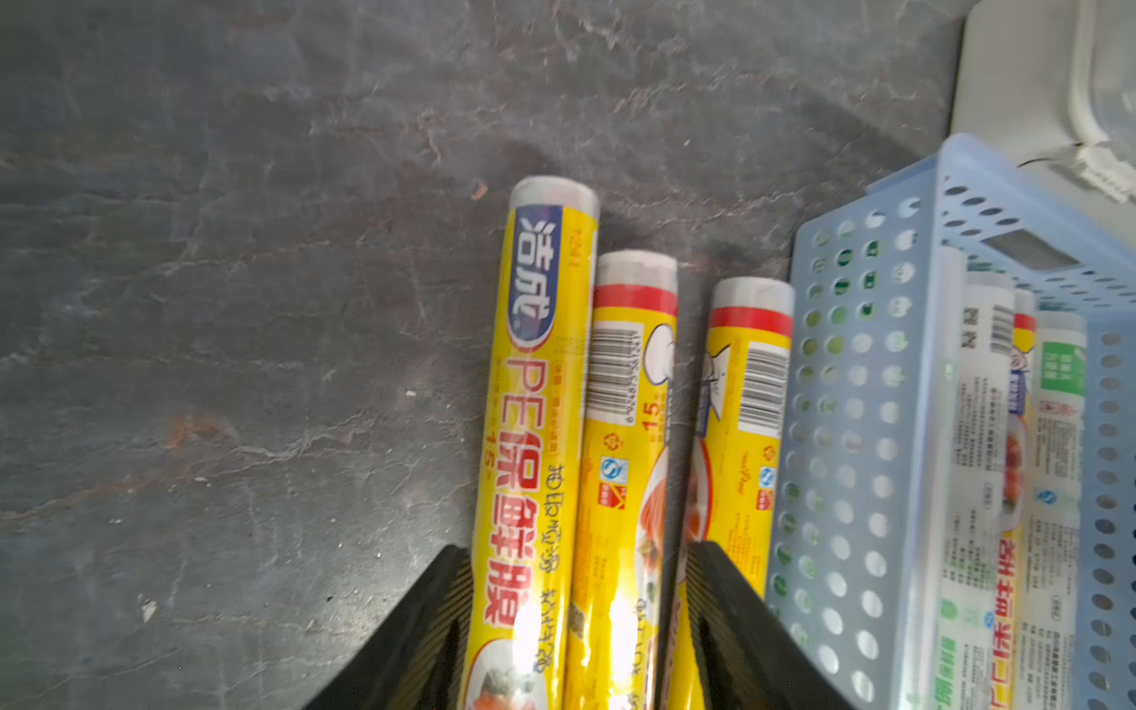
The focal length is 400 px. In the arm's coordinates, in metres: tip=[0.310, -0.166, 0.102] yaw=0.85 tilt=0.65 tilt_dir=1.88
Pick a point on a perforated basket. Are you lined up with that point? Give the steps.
Perforated basket: at (846, 593)
Spot straight below the gripper: (518, 503)
Error right in the image ≈ 0.134 m
Error up in the image ≈ -0.042 m
Image right, in the arm's axes = (cos(yaw), sin(yaw)) = (cos(0.85), sin(0.85)) = (0.660, 0.751)
Image up, in the arm's axes = (-sin(yaw), cos(yaw)) = (-0.751, 0.660)
Move = error right * image right + error up * image up = 0.134 * (0.660, 0.751) + (-0.042) * (-0.751, 0.660) = (0.120, 0.073) m
Target = tip + move = (0.310, -0.166) + (0.120, 0.073) = (0.430, -0.093) m
Distance to move = sqrt(0.120^2 + 0.073^2) = 0.140 m
Lined up (within 0.02 m)? 0.140 >= 0.02, so no
